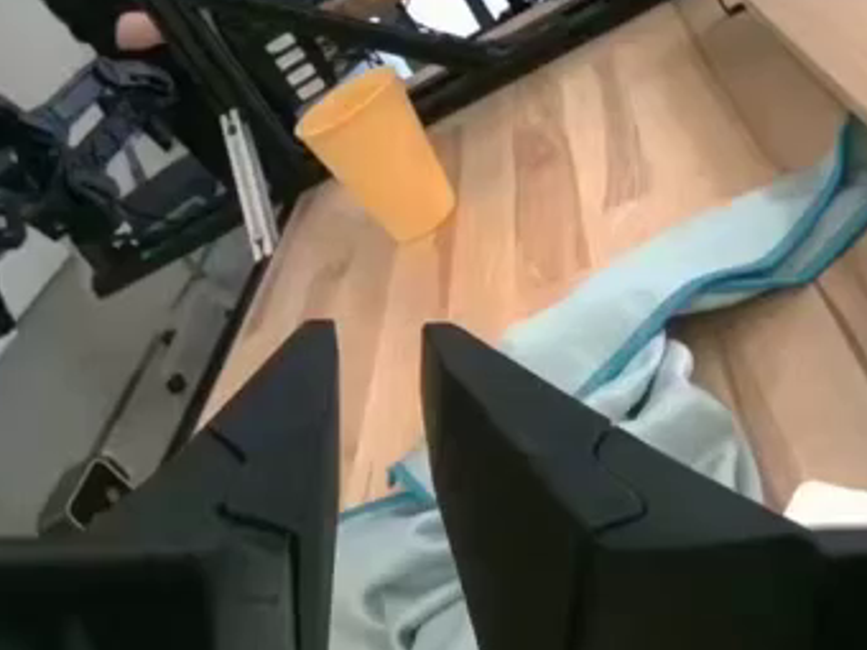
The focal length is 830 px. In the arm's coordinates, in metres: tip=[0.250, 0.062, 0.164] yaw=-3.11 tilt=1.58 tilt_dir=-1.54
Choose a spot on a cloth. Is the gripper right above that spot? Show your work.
Cloth: at (758, 245)
Where the gripper would land: below the image
Error right in the image ≈ 0.101 m
Error up in the image ≈ 0.224 m
Image right, in the arm's axes = (cos(yaw), sin(yaw)) = (cos(-3.11), sin(-3.11)) = (-1.000, -0.032)
Image up, in the arm's axes = (-sin(yaw), cos(yaw)) = (0.032, -1.000)
Move = error right × image right + error up × image up = 0.101 × (-1.000, -0.032) + 0.224 × (0.032, -1.000) = (-0.094, -0.227) m
New position = tip + move = (0.250, 0.062) + (-0.094, -0.227) = (0.156, -0.165) m
Length of the move = √((-0.094)² + (-0.227)²) = 0.246 m
Lined up (within 0.02 m)? 0.246 ≥ 0.02, so no
